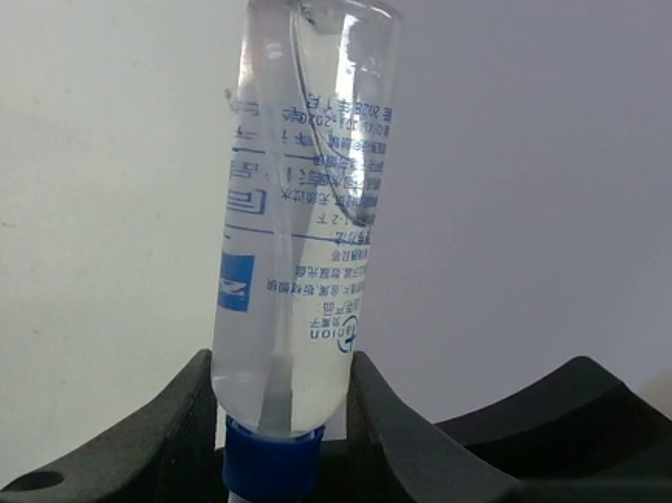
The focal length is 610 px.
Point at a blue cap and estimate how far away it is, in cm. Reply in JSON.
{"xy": [271, 468], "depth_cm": 13.1}
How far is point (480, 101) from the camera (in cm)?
68.5
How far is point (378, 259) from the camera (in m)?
0.720
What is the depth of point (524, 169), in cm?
66.7
